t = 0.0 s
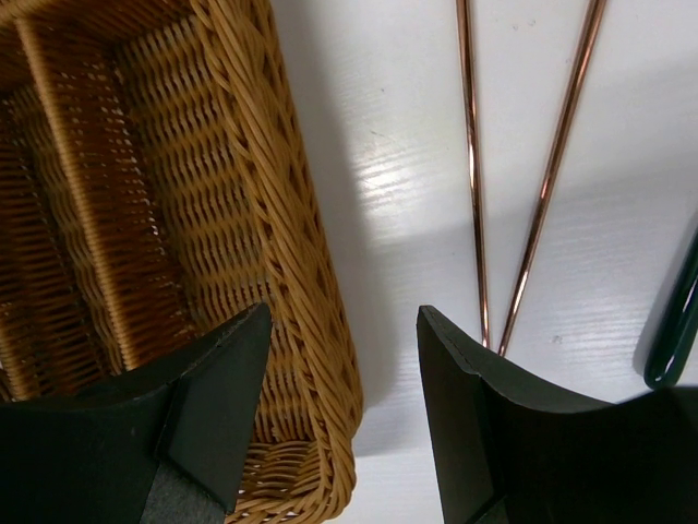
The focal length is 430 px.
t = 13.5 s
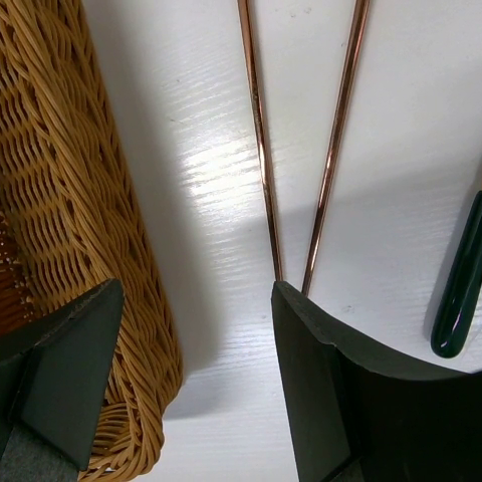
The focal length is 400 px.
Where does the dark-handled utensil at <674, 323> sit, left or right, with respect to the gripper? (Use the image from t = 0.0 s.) Right
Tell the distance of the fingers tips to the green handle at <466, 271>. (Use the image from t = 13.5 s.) 0.130 m
